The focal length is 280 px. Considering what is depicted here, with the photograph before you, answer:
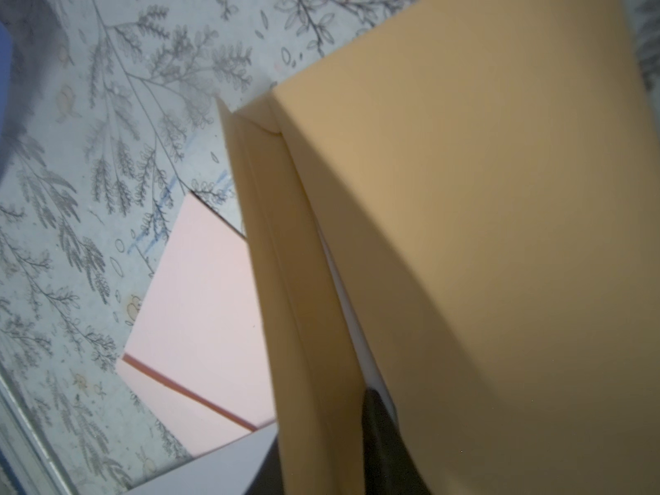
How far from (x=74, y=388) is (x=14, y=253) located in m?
0.086

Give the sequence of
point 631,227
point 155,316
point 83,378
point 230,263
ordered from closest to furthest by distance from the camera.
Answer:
point 631,227
point 230,263
point 155,316
point 83,378

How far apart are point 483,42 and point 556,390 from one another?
0.093 metres

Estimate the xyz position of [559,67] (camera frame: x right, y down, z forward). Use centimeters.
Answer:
(5.9, -4.3, 7.0)

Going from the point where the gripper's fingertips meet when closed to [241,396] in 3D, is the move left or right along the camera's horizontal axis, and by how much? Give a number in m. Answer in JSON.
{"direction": "left", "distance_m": 0.042}

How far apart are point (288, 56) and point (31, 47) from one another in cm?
14.1

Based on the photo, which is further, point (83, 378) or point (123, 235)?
point (83, 378)

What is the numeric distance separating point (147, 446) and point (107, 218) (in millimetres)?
122

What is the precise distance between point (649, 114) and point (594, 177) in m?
0.017

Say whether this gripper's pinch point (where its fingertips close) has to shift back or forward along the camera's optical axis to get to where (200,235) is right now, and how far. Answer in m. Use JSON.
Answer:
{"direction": "forward", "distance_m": 0.026}

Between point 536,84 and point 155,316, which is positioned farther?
point 155,316

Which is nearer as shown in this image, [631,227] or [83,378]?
[631,227]

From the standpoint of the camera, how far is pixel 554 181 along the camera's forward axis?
73 mm

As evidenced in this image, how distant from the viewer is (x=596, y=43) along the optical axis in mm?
67

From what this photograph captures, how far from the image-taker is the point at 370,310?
0.094 meters

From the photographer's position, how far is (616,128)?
6.8 cm

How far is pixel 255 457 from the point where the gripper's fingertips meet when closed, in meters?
0.059

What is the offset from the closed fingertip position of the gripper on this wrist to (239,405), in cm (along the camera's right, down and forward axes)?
(-4.3, 1.6, 3.2)

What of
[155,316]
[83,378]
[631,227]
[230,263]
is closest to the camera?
[631,227]

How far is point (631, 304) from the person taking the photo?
0.233 feet

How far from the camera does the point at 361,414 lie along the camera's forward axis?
92 mm

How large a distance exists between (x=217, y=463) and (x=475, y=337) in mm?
132

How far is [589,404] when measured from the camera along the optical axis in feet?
0.248

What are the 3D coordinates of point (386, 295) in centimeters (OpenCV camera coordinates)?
(1.9, 1.5, 9.2)

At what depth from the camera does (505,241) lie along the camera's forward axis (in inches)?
3.08

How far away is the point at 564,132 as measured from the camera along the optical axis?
0.071m

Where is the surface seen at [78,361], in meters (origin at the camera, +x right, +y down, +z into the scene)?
(-0.152, 0.064, 0.170)
